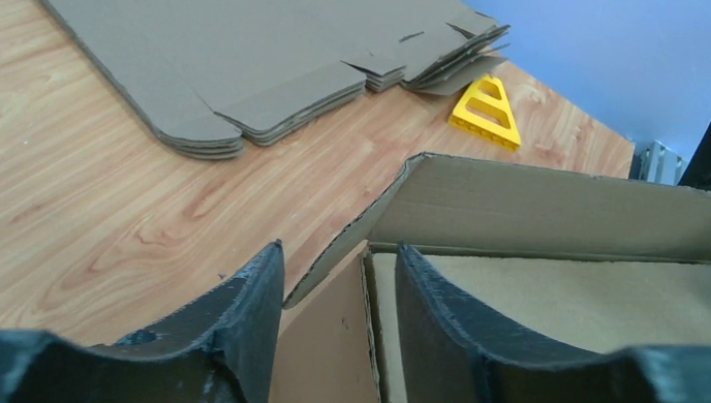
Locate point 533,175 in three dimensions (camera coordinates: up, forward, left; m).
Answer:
(0.009, 0.160, -0.063)

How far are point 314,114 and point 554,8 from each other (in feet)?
1.491

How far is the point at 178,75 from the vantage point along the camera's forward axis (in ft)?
1.439

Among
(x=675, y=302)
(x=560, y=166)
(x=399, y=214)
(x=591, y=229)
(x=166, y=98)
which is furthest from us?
(x=560, y=166)

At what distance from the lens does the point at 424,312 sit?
9.3 centimetres

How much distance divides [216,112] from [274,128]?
6.0 cm

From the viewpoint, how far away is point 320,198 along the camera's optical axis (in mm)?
426

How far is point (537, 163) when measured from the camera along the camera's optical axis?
575 mm

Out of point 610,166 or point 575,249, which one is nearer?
point 575,249

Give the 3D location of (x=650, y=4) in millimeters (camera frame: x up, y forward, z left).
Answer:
(270, 614, -404)

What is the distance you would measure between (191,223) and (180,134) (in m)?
0.083

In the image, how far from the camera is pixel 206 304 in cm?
9.1

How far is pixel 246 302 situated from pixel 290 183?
0.338 meters

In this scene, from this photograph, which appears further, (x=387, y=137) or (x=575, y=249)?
(x=387, y=137)

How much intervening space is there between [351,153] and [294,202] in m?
0.095

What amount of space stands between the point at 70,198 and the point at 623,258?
37.5 centimetres

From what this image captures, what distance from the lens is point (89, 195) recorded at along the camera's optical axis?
349mm

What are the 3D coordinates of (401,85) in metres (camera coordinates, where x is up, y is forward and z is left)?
(0.149, 0.573, -0.058)

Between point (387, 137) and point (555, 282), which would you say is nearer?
point (555, 282)

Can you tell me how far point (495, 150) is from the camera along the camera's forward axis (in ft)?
1.839

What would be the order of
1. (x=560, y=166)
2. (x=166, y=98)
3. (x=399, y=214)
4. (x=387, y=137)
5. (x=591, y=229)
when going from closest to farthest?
(x=399, y=214) → (x=591, y=229) → (x=166, y=98) → (x=387, y=137) → (x=560, y=166)

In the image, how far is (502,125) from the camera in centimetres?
59.2

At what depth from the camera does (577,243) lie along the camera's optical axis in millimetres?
199
